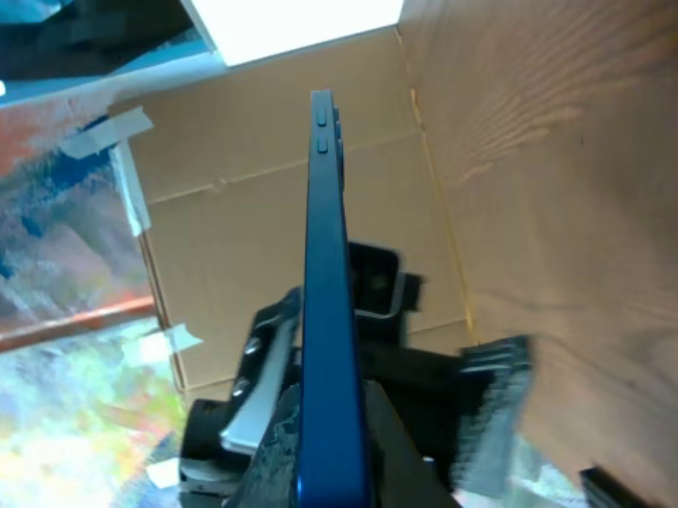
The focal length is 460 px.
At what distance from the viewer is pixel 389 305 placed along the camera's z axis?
0.265m

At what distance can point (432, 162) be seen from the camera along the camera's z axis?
2.941ft

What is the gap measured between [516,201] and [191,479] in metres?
0.481

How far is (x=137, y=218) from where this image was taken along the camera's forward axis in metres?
0.906

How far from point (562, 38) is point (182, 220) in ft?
2.373

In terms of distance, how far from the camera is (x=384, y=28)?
2.939 feet

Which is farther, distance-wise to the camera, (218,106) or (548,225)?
(218,106)

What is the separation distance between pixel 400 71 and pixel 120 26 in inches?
20.44

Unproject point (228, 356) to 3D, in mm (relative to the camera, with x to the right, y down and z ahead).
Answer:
(-221, 203, 902)

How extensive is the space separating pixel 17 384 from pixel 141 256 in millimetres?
380

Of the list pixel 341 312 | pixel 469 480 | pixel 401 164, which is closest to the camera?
pixel 341 312

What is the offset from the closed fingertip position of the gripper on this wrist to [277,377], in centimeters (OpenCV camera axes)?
(-2.0, 1.5, 8.8)

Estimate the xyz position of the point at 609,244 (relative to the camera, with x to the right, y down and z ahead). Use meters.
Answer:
(0.237, -0.008, 0.410)

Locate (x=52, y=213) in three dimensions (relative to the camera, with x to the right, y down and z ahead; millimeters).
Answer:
(-587, -83, 908)

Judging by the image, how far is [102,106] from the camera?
903 mm

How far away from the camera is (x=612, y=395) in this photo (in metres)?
0.471

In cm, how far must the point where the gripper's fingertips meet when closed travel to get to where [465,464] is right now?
14.7

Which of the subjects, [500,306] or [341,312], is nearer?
[341,312]

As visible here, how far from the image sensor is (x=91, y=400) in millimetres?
916

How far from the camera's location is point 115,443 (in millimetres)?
917

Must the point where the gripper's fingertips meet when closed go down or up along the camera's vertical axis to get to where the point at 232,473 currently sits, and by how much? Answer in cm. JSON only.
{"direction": "down", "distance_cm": 9.5}

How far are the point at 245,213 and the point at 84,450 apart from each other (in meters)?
0.594

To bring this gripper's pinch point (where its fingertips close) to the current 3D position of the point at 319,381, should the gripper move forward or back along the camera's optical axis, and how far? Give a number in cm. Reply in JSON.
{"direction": "back", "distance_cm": 2.2}

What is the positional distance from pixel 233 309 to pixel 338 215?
83.1 cm

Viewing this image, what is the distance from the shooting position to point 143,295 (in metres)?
0.911

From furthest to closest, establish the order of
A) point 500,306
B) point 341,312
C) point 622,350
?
point 500,306
point 622,350
point 341,312

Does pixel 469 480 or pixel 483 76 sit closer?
pixel 469 480
